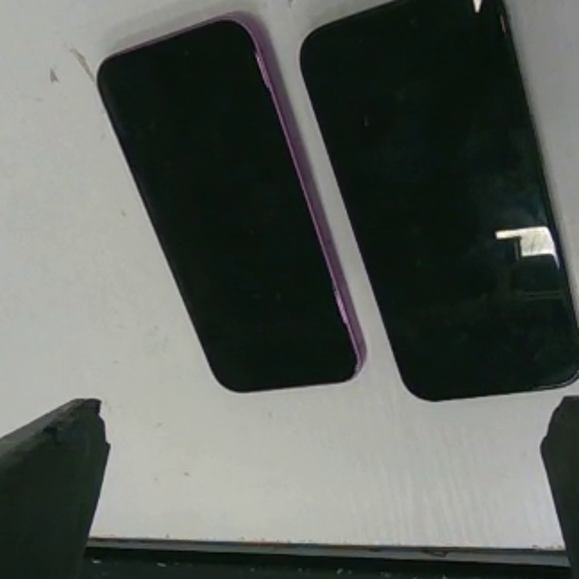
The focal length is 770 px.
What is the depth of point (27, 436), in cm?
11.6
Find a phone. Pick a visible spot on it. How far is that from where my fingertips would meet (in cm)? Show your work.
Where the fingertips would meet: pixel (328, 410), depth ≈ 14.9 cm
Phone: pixel (410, 65), depth ≈ 25.6 cm
Forward = object depth − fingertip depth = 25.6 − 14.9 = 10.7 cm
Right of the fingertips ≈ 2.6 cm
Down from the fingertips ≈ -10.2 cm
Distance = √(forward² + right² + down²) = √(10.7² + 2.6² + (-10.2)²) = 15.0 cm
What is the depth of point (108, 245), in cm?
33.8
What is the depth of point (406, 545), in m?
0.35
